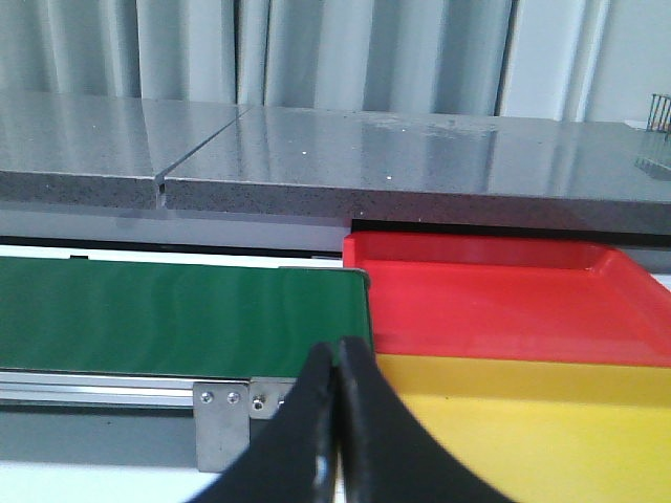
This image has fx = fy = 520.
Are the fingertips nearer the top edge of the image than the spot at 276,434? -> Yes.
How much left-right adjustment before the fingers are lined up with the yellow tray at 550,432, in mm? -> 149 millimetres to the right.
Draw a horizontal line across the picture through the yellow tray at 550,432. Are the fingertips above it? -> Yes.
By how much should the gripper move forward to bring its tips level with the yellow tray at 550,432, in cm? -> Approximately 19.9 centimetres.
